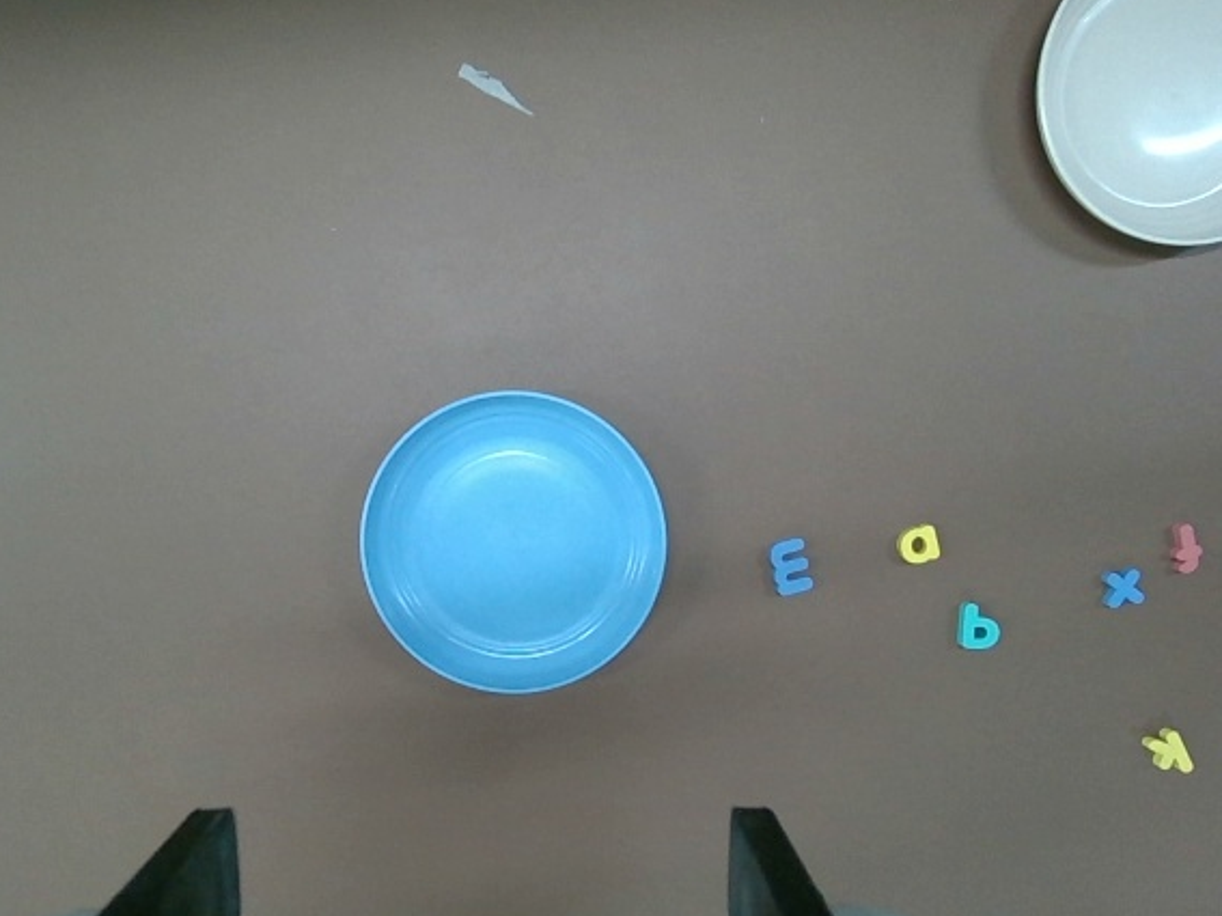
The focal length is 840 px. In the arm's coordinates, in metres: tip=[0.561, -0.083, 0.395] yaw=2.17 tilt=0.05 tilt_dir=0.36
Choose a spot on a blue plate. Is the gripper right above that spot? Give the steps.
Blue plate: at (516, 522)
Where the gripper would land: (531, 522)
Gap right in the picture ≈ -0.010 m
Gap up in the picture ≈ 0.000 m
Picture right, in the arm's axes = (cos(yaw), sin(yaw)) = (cos(2.17), sin(2.17)) = (-0.564, 0.826)
Picture up, in the arm's axes = (-sin(yaw), cos(yaw)) = (-0.826, -0.564)
Move = gap right * picture right + gap up * picture up = -0.010 * (-0.564, 0.826) + 0.000 * (-0.826, -0.564) = (0.006, -0.008) m
Target = tip + move = (0.561, -0.083) + (0.006, -0.008) = (0.567, -0.091) m
Distance to move = sqrt(0.006^2 + (-0.008)^2) = 0.010 m
Lined up (within 0.02 m)? 0.010 < 0.02, so yes
